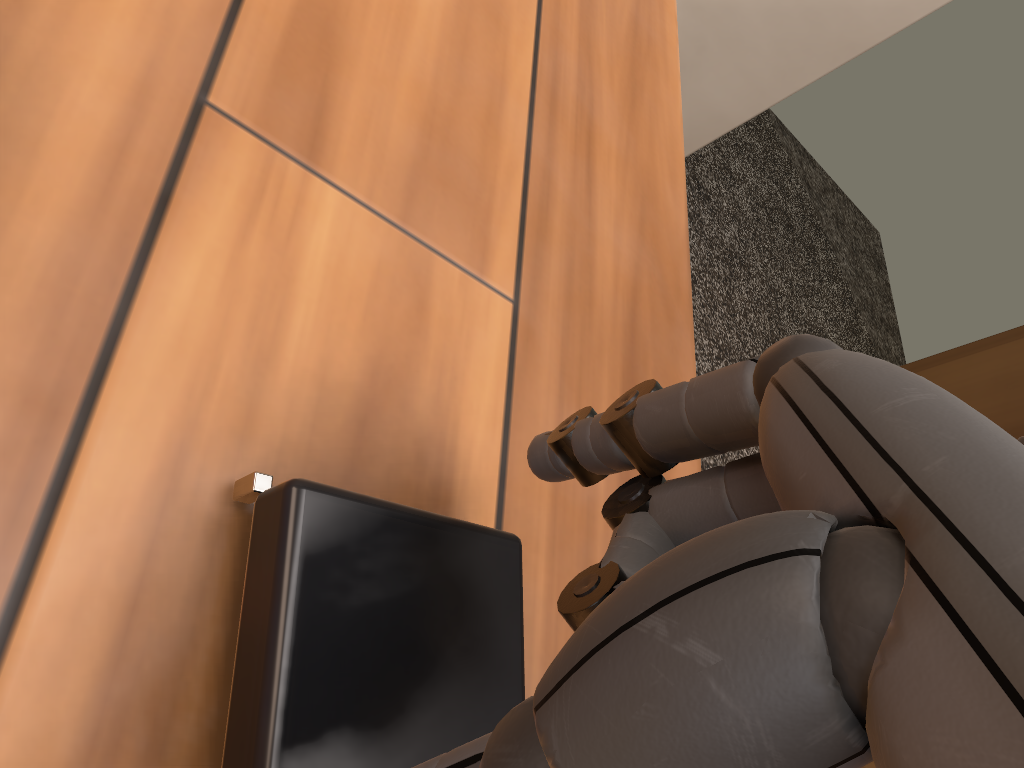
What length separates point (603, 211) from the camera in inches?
11.80

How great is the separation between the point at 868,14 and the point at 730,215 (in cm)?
111.2

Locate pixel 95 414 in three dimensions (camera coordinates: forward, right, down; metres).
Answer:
(0.147, -0.073, 0.005)

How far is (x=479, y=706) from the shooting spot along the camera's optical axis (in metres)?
0.162

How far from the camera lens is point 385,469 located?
190 millimetres

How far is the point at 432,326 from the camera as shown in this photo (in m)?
0.217

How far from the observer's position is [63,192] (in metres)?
0.157

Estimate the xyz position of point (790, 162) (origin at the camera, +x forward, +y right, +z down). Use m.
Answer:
(2.864, 0.952, -0.757)

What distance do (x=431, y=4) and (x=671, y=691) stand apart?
0.793ft

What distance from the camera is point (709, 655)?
76 mm

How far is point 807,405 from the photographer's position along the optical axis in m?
0.099

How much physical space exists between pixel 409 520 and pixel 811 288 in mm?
2646

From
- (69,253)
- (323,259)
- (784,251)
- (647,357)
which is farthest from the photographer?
(784,251)

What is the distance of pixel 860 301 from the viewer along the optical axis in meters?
2.920

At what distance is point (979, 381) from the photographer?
198.0 cm

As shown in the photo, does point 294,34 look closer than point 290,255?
No

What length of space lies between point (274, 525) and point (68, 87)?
9.6cm

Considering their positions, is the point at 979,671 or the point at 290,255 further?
the point at 290,255

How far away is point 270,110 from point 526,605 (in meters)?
0.135

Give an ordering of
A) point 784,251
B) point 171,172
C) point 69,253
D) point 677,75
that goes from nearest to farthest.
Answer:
point 69,253 → point 171,172 → point 677,75 → point 784,251

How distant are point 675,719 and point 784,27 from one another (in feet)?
4.483

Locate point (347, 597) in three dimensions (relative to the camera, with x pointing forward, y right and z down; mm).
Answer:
(149, -29, 38)

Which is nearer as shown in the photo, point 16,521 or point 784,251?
point 16,521
